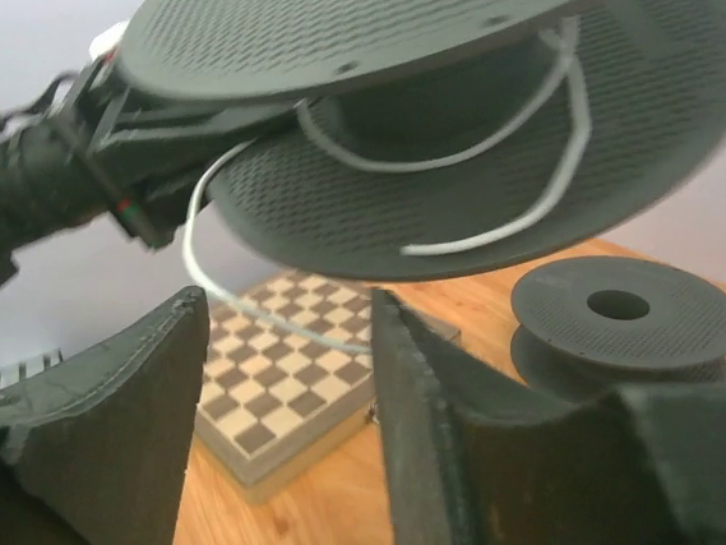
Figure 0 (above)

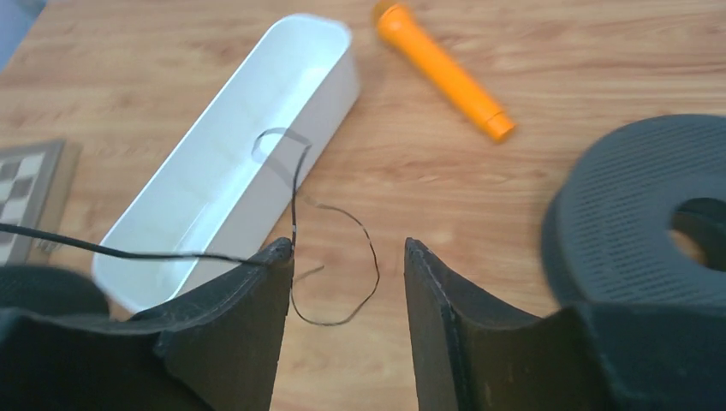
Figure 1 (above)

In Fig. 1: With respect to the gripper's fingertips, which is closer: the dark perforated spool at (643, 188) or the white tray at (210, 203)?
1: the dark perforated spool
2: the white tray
1
